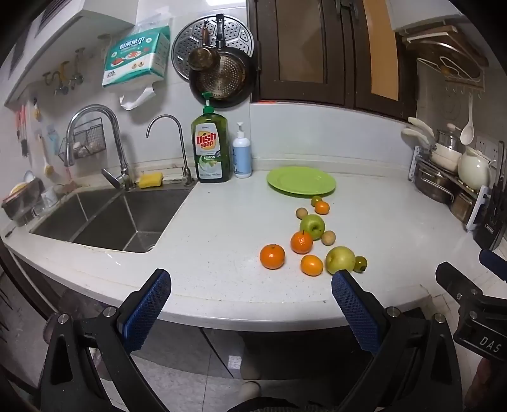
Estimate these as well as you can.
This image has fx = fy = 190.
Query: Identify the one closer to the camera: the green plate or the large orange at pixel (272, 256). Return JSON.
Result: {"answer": "large orange"}
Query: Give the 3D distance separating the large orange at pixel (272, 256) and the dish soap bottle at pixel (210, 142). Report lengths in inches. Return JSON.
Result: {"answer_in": 16}
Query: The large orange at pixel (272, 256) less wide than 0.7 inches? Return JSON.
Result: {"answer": false}
